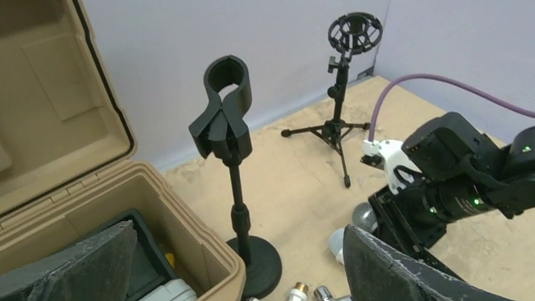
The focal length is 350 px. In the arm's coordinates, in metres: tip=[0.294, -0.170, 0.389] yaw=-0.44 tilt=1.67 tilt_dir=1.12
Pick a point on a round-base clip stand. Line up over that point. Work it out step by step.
Round-base clip stand: at (218, 129)
Spot straight below the gripper: below the image
Gap right in the image ≈ -0.031 m
Gap up in the image ≈ 0.166 m
Image right, in the arm's axes = (cos(yaw), sin(yaw)) = (cos(-0.44), sin(-0.44)) = (0.905, -0.426)
Image up, in the arm's axes = (-sin(yaw), cos(yaw)) = (0.426, 0.905)
Move = gap right × image right + gap up × image up = -0.031 × (0.905, -0.426) + 0.166 × (0.426, 0.905) = (0.043, 0.163) m
Goal = tip + move = (0.294, -0.170) + (0.043, 0.163) = (0.337, -0.007) m
Distance to move = √(0.043² + 0.163²) = 0.169 m
Lined up before the move (within 0.02 m)? 0.169 ≥ 0.02, so no
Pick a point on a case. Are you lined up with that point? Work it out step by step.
Case: at (21, 173)
Spot straight below the gripper: below the image
Gap right in the image ≈ -0.290 m
Gap up in the image ≈ 0.227 m
Image right, in the arm's axes = (cos(yaw), sin(yaw)) = (cos(-0.44), sin(-0.44)) = (0.905, -0.426)
Image up, in the arm's axes = (-sin(yaw), cos(yaw)) = (0.426, 0.905)
Move = gap right × image right + gap up × image up = -0.290 × (0.905, -0.426) + 0.227 × (0.426, 0.905) = (-0.166, 0.329) m
Goal = tip + move = (0.294, -0.170) + (-0.166, 0.329) = (0.128, 0.159) m
Distance to move = √((-0.166)² + 0.329²) = 0.369 m
Lined up (within 0.02 m)? 0.369 ≥ 0.02, so no
